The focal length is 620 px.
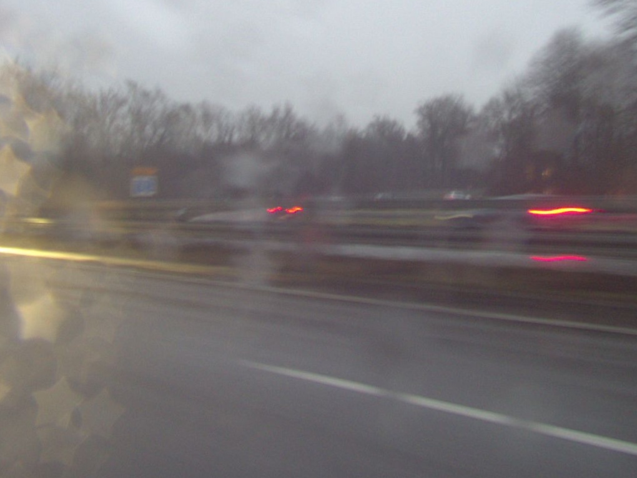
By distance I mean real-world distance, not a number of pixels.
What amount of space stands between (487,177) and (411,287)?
84.0 inches

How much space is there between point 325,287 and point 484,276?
8.55ft

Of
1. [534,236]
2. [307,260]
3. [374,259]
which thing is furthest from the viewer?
[307,260]

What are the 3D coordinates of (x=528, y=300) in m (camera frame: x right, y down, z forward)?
(2.82, 0.79, 8.67)

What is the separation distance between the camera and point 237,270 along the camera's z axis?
39.6ft

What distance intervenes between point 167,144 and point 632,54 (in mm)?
30943

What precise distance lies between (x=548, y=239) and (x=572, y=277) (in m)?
0.63

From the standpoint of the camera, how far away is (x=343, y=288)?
1057cm

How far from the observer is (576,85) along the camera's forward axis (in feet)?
186

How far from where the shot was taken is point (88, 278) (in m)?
11.7

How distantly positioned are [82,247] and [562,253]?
480 inches

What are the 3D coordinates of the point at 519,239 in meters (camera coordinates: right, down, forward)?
(3.02, 0.00, 9.59)

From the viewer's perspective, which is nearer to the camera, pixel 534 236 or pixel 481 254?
pixel 534 236

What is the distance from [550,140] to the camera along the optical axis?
366 inches

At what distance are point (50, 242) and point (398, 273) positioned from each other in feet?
39.2

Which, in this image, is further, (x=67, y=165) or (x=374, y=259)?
(x=67, y=165)

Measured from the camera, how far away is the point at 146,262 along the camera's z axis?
13853mm

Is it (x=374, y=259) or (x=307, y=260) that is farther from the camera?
(x=307, y=260)

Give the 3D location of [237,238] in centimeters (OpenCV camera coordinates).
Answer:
(-173, -2, 1323)

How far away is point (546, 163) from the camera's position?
9.39 metres

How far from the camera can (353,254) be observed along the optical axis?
1187cm

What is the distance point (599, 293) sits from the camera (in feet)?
27.6

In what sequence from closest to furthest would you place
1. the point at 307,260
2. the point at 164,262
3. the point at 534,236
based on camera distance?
1. the point at 534,236
2. the point at 307,260
3. the point at 164,262
